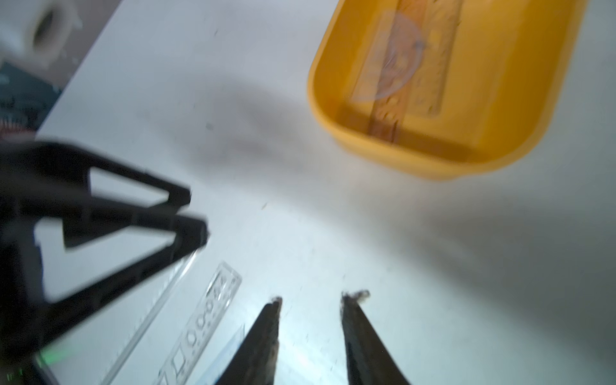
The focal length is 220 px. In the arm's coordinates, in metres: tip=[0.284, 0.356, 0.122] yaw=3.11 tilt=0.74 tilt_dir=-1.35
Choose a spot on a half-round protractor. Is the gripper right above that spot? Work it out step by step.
Half-round protractor: at (397, 66)
Where the gripper would land: (336, 281)
Gap right in the picture ≈ 0.070 m
Gap up in the picture ≈ 0.202 m
Picture right, in the arm's axes = (cos(yaw), sin(yaw)) = (cos(3.11), sin(3.11)) = (-1.000, 0.032)
Picture up, in the arm's axes = (-sin(yaw), cos(yaw)) = (-0.032, -1.000)
Move = gap right × picture right + gap up × picture up = 0.070 × (-1.000, 0.032) + 0.202 × (-0.032, -1.000) = (-0.076, -0.200) m
New position = tip + move = (0.284, 0.356) + (-0.076, -0.200) = (0.208, 0.156) m
Distance to move = √((-0.076)² + (-0.200)²) = 0.214 m
Lined up (within 0.02 m)? 0.214 ≥ 0.02, so no
